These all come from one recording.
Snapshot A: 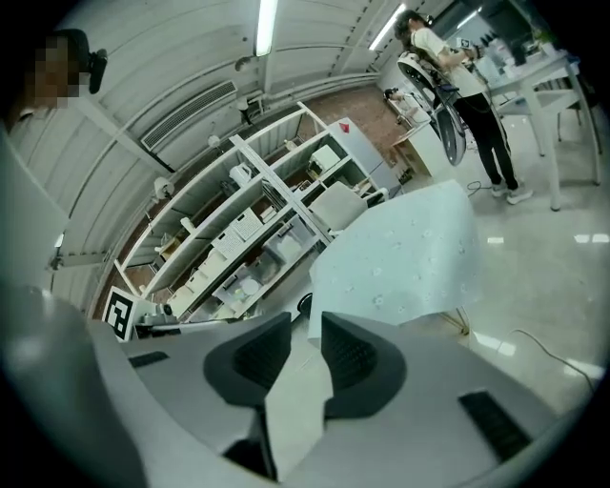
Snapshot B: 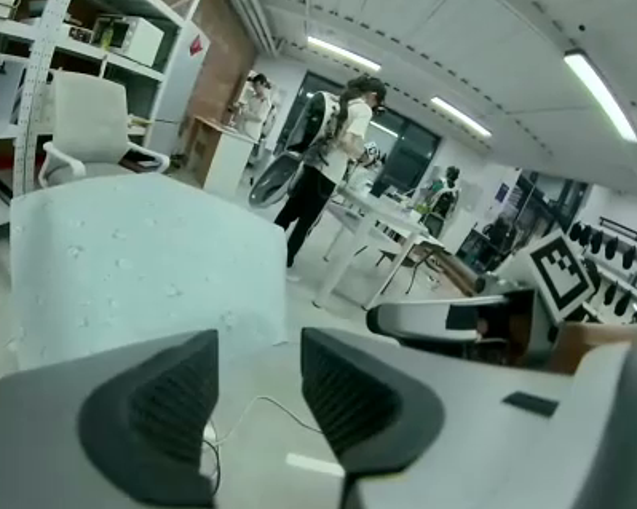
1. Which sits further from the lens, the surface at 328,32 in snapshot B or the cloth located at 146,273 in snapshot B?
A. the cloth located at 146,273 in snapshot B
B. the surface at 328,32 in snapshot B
B.
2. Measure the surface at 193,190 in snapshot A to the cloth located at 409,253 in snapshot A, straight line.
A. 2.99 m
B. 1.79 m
B.
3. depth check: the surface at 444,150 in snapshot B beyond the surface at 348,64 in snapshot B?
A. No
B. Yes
B.
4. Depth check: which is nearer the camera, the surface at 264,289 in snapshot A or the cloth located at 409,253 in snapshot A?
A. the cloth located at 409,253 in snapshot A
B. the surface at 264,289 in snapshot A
A.
